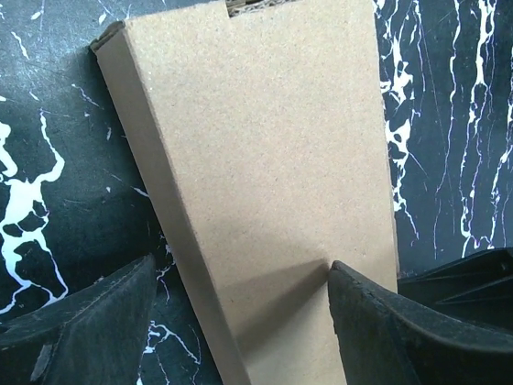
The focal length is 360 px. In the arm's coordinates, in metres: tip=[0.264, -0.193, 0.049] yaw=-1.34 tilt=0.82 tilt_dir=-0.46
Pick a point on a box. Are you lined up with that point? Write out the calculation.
Box: at (249, 110)
Going straight down, the gripper lands at: (239, 268)
Offset right in the image: about -0.010 m (measured parallel to the ground, though from here the point appears right of the landing spot)
Offset up in the image: about 0.062 m
Image right, in the arm's axes = (cos(yaw), sin(yaw)) = (cos(-1.34), sin(-1.34)) = (0.229, -0.973)
Image up, in the arm's axes = (-sin(yaw), cos(yaw)) = (0.973, 0.229)
Move = offset right * image right + offset up * image up = -0.010 * (0.229, -0.973) + 0.062 * (0.973, 0.229) = (0.058, 0.024) m
Goal = tip + move = (0.264, -0.193) + (0.058, 0.024) = (0.322, -0.169) m
Distance to move = sqrt(0.058^2 + 0.024^2) = 0.063 m
Lined up (within 0.02 m)? 0.063 >= 0.02, so no
